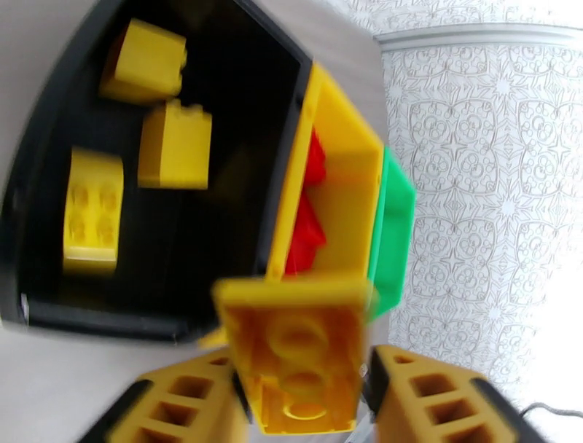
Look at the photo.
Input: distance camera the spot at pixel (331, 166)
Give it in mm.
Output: ~270 mm.
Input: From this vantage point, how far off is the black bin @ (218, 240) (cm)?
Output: ~15.3 cm.
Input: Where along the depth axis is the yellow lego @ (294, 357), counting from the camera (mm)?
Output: ~62 mm.
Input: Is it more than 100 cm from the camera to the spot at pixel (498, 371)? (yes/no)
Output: No.
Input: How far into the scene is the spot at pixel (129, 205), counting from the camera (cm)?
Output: ~15.3 cm.
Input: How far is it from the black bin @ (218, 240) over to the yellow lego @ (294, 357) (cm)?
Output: ~10.1 cm.
